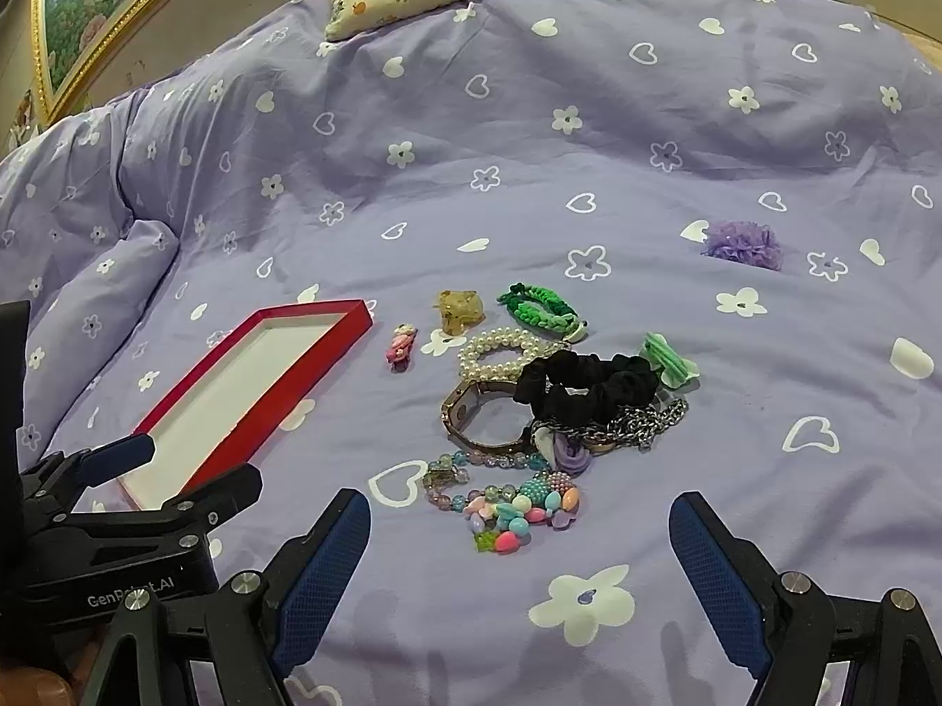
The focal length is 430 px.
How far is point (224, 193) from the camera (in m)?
0.60
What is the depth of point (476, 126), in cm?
54.4
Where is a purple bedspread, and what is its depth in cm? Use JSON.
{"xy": [873, 426], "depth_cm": 19.8}
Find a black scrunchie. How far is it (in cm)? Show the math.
Position in the image: (621, 381)
Edges: (516, 384), (653, 395)
Span in the image = √((653 - 516)² + (395 - 384)²) = 137 px
True span ≈ 8.2 cm
Depth = focal length × true span / span in the image = 430 × 8.2 / 137 = 25.7 cm
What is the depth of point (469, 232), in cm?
49.0
